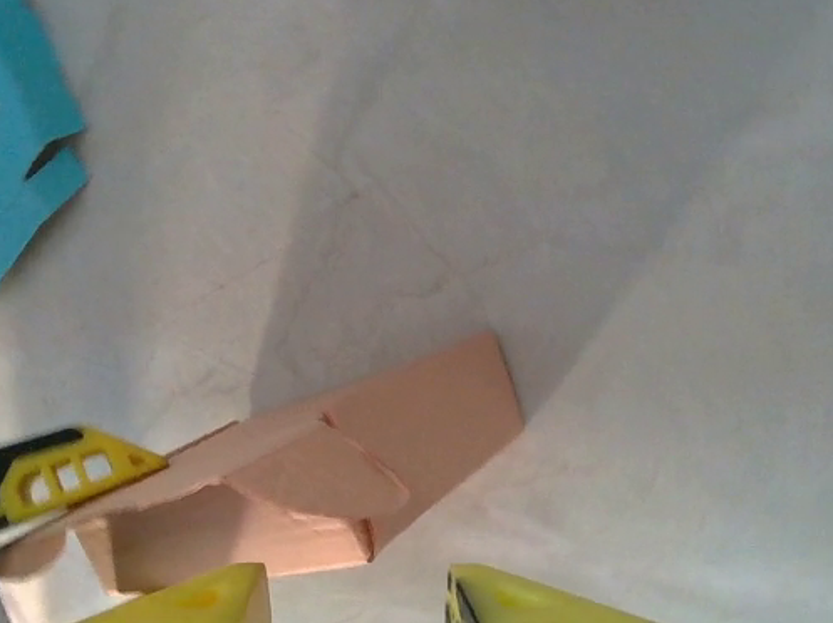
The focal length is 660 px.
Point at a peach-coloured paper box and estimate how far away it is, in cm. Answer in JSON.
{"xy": [307, 486], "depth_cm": 14.8}
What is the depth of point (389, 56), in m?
0.256
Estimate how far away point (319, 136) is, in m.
0.284
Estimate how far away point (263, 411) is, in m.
0.335
